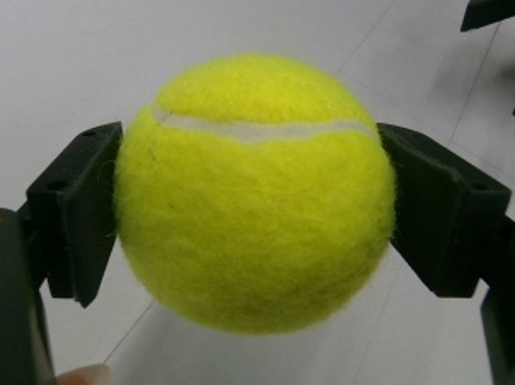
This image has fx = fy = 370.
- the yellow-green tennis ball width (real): 2.2 inches
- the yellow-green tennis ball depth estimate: 2.3 inches
